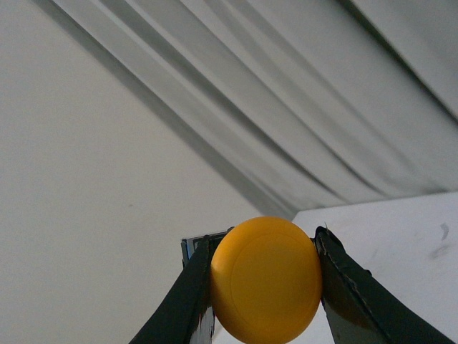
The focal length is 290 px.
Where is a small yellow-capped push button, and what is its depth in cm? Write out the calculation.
Location: (266, 271)
Endpoints: (211, 280), (320, 280)
Apparent span = 320 − 211 = 109 px
Actual span ≈ 3.3 cm
Distance from the camera = focal length × actual span / apparent span = 290 × 3.3 / 109 = 8.8 cm
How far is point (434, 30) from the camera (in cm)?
30.1
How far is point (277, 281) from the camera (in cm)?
8.2
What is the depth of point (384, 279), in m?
0.486
